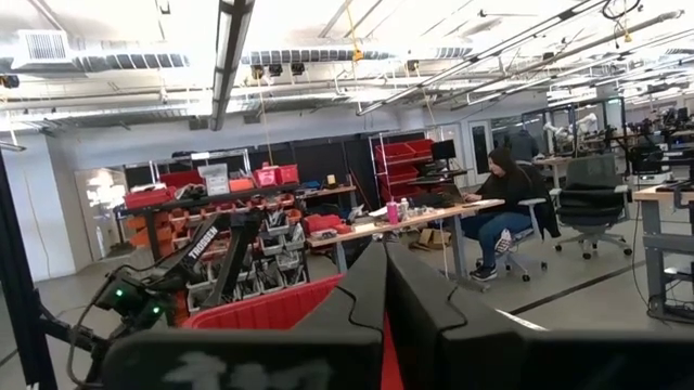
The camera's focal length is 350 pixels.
For point column 267, row 172 and point column 55, row 165, whose distance to the camera is larger? Answer: point column 55, row 165
What's the range from the camera to point column 603, row 104 in m? Answer: 5.41
depth from camera for point column 374, row 38
[m] Answer: 4.36
